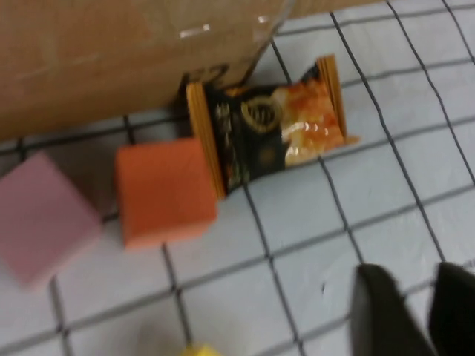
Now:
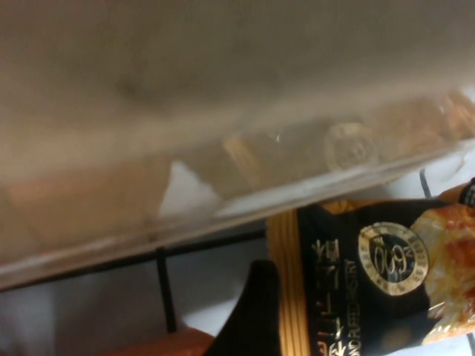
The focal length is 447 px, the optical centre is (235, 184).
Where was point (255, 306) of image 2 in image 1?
on the gripper
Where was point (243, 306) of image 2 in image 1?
on the gripper
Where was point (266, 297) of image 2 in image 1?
on the gripper
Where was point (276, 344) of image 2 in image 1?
on the gripper
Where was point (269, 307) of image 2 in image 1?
on the gripper
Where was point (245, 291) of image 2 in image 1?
on the gripper
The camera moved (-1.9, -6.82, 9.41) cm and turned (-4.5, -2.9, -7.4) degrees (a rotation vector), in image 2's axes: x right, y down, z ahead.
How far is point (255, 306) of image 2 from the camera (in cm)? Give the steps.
In image 1: it moves with the camera, so can't triangulate
Depth: about 8.7 cm
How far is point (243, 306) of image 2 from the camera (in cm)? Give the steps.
In image 1: it moves with the camera, so can't triangulate
Depth: about 8.7 cm
